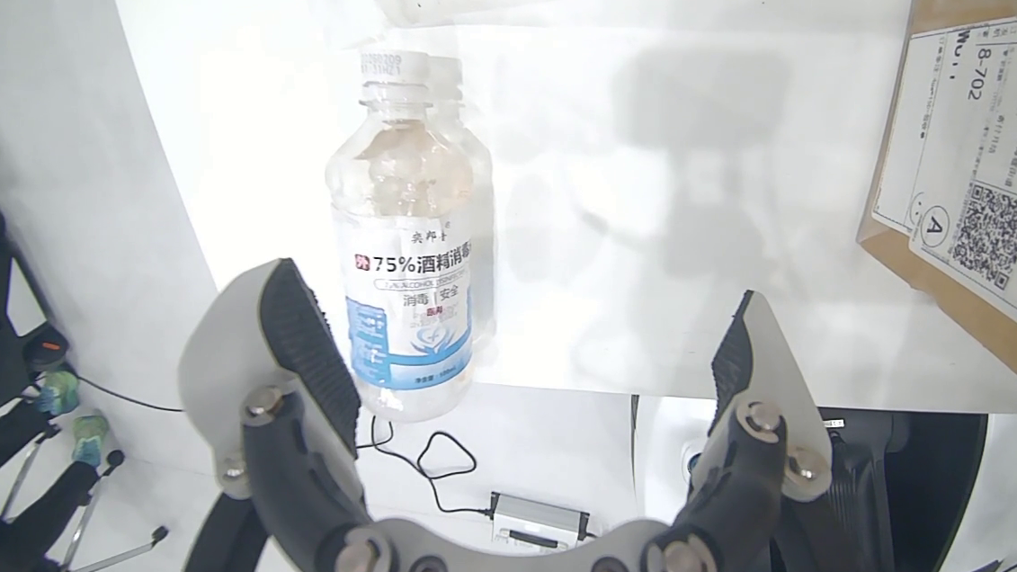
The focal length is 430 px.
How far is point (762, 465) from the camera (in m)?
0.075
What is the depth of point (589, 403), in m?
1.038
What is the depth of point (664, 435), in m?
0.630
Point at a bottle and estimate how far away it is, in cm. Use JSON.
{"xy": [400, 183], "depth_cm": 18.3}
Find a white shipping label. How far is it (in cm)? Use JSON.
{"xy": [984, 166], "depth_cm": 12.0}
